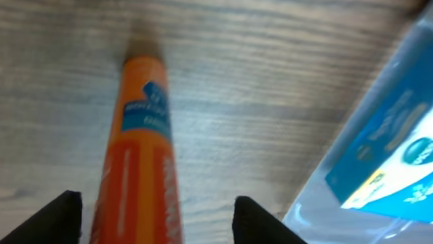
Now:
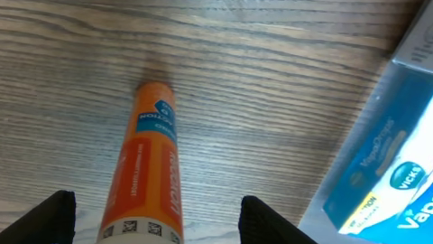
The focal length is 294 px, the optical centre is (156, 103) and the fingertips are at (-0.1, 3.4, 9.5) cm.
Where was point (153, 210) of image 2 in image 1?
out of view
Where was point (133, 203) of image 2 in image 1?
out of view
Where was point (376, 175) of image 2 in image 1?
[386, 151]
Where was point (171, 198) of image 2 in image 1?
[168, 229]
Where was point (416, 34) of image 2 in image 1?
out of view
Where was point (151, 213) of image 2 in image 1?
out of view
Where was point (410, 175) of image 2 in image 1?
[425, 151]
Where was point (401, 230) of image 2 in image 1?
[408, 203]
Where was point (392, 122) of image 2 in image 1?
[410, 93]
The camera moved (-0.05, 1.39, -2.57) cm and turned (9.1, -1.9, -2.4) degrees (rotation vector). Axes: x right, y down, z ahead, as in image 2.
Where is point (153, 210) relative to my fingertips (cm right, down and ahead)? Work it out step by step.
Same point in image 1: out of view, so can't triangulate
Depth ≈ 8.8 cm
Right of the camera = (x - centre x) × depth / focal length = (153 - 156) × 8.8 / 294 = -0.1 cm
Down from the camera = (y - centre y) × depth / focal length = (210 - 103) × 8.8 / 294 = 3.2 cm
From the fingertips = (right, down, depth) - fingertips = (-0.1, 3.2, 8.8) - (-0.1, 3.4, 9.5) = (0.0, -0.2, -0.7) cm
Between the fingers? yes
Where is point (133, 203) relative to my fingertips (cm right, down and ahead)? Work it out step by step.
Same point in image 1: out of view, so can't triangulate
Depth ≈ 9.0 cm
Right of the camera = (x - centre x) × depth / focal length = (133 - 156) × 9.0 / 294 = -0.7 cm
Down from the camera = (y - centre y) × depth / focal length = (203 - 103) × 9.0 / 294 = 3.1 cm
From the fingertips = (right, down, depth) - fingertips = (-0.7, 3.1, 9.0) - (-0.1, 3.4, 9.5) = (-0.6, -0.3, -0.5) cm
Between the fingers? yes
